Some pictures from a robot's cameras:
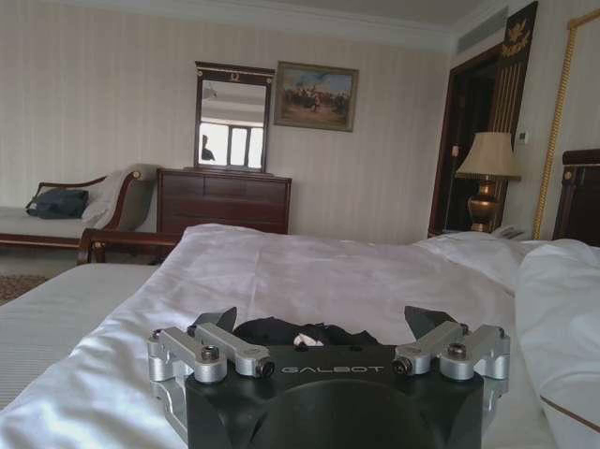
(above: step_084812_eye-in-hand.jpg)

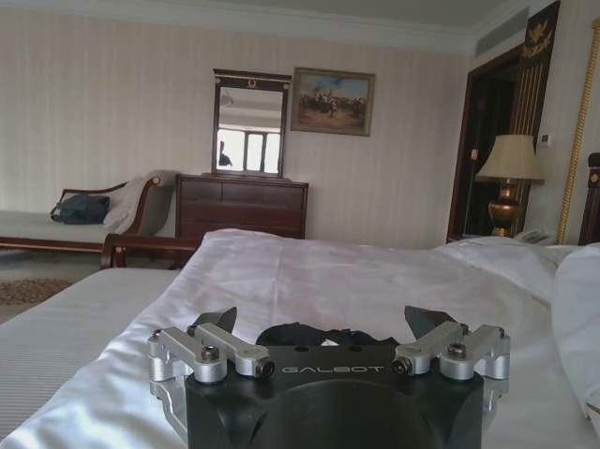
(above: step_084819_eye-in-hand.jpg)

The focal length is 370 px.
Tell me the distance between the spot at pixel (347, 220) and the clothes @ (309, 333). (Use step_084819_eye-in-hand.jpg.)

10.8 ft

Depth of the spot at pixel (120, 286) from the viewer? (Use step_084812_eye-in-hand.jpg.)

4.6 ft

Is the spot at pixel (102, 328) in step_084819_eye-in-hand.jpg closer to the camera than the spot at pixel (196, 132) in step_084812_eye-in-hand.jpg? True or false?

true

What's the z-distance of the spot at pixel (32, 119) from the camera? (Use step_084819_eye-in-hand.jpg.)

11.6 ft

